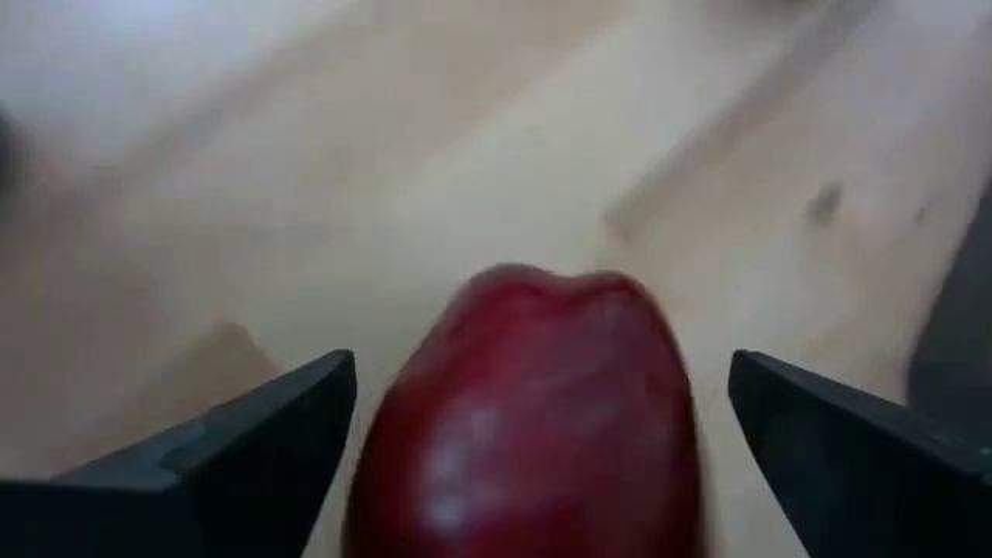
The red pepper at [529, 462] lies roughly 3.2 centimeters from the fingertips.
